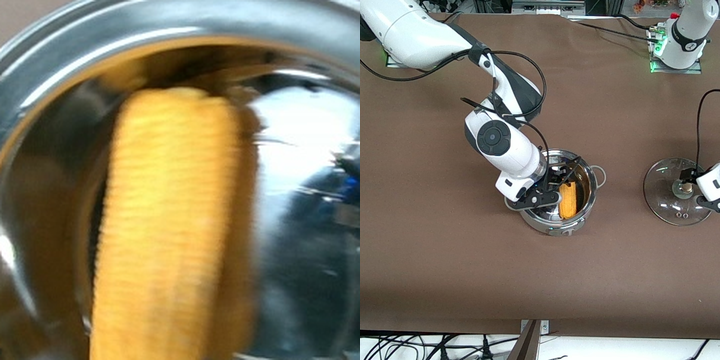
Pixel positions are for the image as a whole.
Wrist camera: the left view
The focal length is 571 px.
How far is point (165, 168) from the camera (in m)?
0.22
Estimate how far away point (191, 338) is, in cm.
22.4
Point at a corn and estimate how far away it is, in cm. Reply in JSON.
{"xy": [160, 290], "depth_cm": 21.9}
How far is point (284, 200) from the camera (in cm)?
27.0
